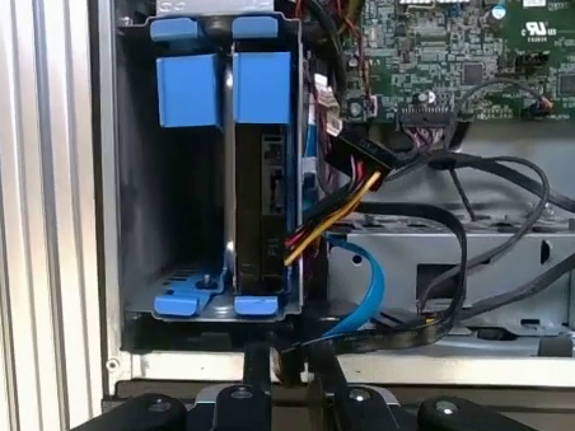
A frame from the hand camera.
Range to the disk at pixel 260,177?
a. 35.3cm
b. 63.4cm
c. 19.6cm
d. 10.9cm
c. 19.6cm
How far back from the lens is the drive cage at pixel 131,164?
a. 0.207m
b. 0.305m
a. 0.207m
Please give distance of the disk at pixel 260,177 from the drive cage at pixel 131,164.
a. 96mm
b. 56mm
b. 56mm
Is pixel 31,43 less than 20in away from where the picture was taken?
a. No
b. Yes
b. Yes
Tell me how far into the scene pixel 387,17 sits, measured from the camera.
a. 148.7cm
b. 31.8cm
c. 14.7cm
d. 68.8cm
b. 31.8cm
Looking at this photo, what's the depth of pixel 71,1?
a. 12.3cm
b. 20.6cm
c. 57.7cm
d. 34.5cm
d. 34.5cm
